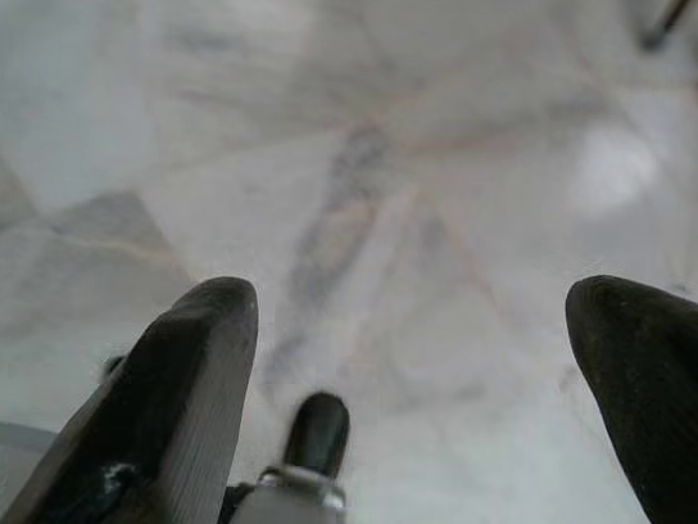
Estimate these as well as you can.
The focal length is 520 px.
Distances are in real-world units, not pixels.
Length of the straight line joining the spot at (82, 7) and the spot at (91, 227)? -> 381 mm
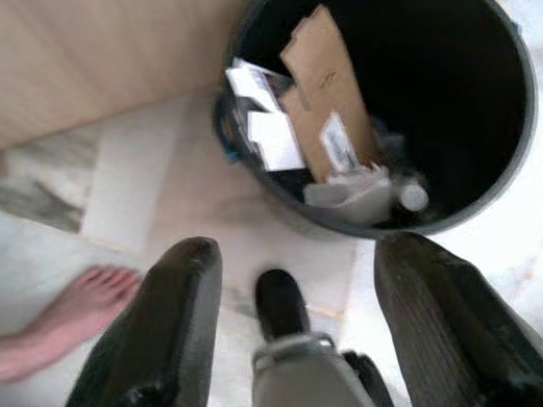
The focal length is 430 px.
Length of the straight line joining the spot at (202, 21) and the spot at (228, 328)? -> 428 mm
